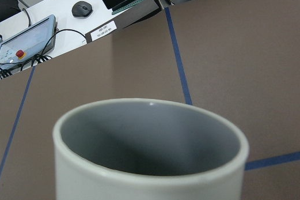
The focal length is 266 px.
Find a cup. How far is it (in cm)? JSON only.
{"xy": [150, 158], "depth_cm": 15.3}
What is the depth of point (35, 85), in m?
0.693
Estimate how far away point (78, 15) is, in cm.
106.0
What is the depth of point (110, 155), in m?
0.151
